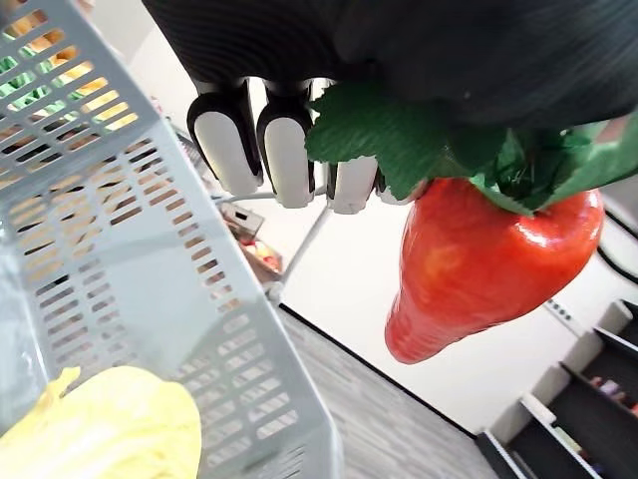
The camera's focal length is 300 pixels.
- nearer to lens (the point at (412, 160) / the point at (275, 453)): point at (412, 160)
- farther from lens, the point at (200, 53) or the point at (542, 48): point at (200, 53)
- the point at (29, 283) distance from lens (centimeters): 24.3
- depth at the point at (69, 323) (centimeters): 23.7
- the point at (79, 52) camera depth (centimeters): 21.2
